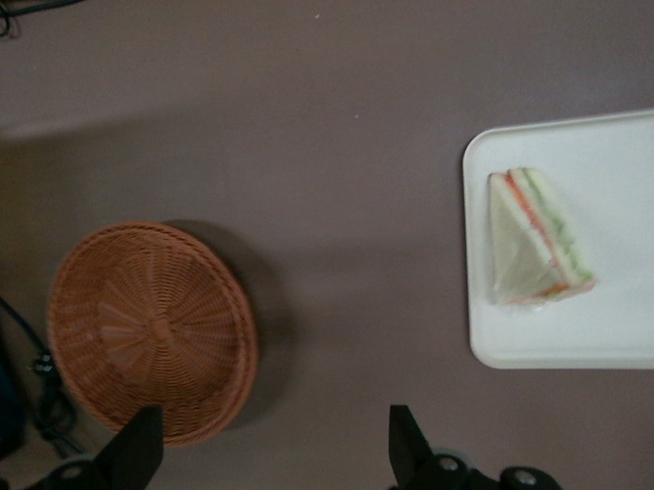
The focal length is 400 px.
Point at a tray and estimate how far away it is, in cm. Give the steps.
Position in the image: (613, 336)
Edge pixels: (557, 121), (557, 368)
Span in the image = 368 - 121 = 247 px
Physical span ~ 26.6 cm
Distance = focal length * physical span / span in the image = 400 * 26.6 / 247 = 43.1 cm
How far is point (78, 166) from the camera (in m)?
0.54
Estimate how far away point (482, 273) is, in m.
0.44
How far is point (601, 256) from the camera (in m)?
0.42
